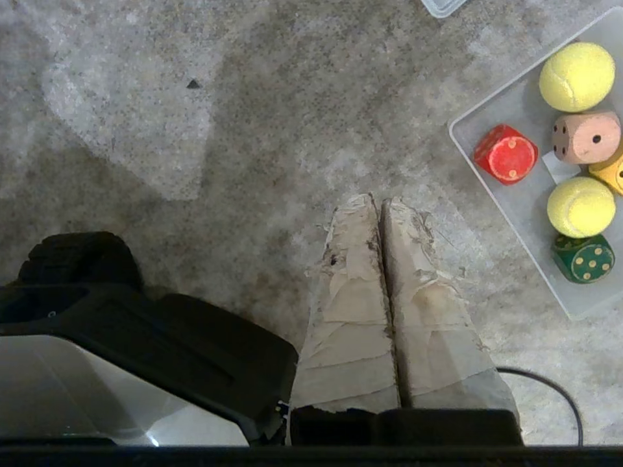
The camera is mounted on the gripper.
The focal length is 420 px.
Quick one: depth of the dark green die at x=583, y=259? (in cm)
45.9 centimetres
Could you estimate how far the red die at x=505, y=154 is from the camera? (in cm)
41.9 centimetres
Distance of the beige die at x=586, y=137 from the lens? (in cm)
41.1 centimetres
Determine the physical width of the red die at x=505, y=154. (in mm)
59 millimetres
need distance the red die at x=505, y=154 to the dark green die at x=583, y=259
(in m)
0.153 metres
